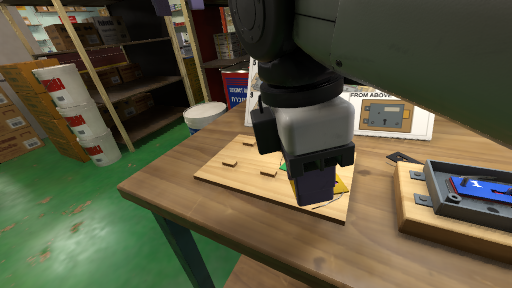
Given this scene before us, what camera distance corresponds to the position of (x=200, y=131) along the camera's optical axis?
56.7 centimetres

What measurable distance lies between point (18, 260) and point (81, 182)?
0.77 metres

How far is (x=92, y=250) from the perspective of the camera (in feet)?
4.11

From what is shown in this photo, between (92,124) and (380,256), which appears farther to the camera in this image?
(92,124)

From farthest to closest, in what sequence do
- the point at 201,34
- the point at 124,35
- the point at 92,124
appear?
the point at 124,35 > the point at 92,124 > the point at 201,34

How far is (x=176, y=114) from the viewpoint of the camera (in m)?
2.90

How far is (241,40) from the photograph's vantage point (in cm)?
15.5

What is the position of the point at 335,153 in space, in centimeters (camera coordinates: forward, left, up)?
(15.3, -6.2, -0.7)

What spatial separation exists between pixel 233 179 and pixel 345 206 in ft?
0.61

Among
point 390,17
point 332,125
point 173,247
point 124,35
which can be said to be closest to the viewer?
point 390,17

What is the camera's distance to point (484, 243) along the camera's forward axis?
205 millimetres

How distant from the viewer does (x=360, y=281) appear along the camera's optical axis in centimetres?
20.7

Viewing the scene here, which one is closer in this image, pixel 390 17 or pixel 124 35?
pixel 390 17

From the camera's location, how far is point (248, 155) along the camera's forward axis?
0.42 metres

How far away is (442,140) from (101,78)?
341.7 cm

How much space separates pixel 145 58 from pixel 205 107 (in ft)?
7.66

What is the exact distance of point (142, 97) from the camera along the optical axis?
3.15 meters

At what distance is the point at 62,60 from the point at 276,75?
5.78 m

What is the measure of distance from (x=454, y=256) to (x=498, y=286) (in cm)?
3.4

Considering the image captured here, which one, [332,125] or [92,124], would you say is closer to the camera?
[332,125]

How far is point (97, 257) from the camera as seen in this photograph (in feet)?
3.96

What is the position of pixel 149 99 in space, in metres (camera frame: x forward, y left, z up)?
(3.265, 1.760, 0.736)

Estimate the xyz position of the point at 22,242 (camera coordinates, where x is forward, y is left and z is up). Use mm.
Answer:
(1366, 1615, -681)
